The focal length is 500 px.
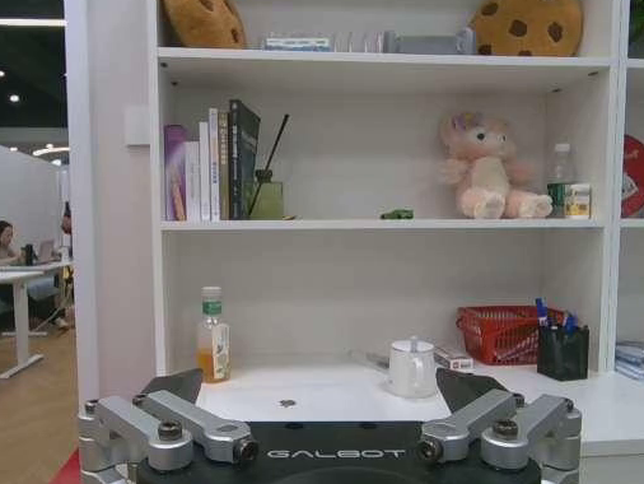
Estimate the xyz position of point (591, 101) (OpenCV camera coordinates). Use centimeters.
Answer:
(61.7, -32.3, 119.4)

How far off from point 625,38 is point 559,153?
26.6 cm

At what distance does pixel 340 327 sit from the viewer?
1.319m

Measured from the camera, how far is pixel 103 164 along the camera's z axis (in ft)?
4.042

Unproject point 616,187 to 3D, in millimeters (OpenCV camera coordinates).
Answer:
(651, -119, 1145)

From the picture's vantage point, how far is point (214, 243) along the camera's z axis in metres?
1.271

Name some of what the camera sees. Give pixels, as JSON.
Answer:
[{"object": "tiny green toy car", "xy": [399, 214]}]

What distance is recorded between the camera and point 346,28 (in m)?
1.289

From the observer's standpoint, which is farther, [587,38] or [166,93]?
[587,38]

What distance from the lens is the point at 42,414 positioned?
2.752 metres

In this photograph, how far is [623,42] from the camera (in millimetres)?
1133

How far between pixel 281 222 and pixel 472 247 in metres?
0.581

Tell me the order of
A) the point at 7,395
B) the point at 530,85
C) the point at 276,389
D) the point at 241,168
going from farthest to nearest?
the point at 7,395, the point at 530,85, the point at 241,168, the point at 276,389

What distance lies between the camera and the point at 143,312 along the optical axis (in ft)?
4.124

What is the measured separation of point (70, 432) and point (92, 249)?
169.8 cm

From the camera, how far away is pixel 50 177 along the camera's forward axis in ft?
19.339

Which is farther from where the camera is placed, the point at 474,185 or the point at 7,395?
the point at 7,395

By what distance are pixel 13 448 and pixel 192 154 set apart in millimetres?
2140
